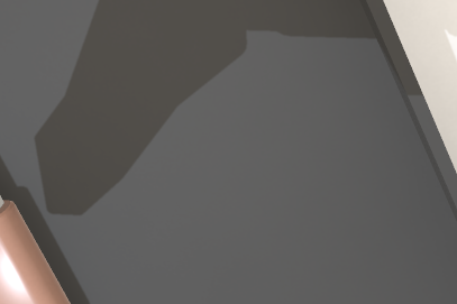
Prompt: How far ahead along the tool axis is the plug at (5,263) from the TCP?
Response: Ignoring sideways offset, the plug at (5,263) is ahead of the fingertips along the gripper's pointing direction by 2.0 centimetres.

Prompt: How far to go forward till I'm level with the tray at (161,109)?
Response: The remaining forward travel before the fingers are even with the tray at (161,109) is 2.5 centimetres.

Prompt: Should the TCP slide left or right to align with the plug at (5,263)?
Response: Relative to the gripper, the plug at (5,263) is on the left.

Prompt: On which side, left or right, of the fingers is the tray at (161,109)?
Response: From the hand's current position, the tray at (161,109) is to the left.

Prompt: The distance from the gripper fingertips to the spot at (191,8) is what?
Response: From the fingertips, the distance to the spot at (191,8) comes to 5.5 centimetres.

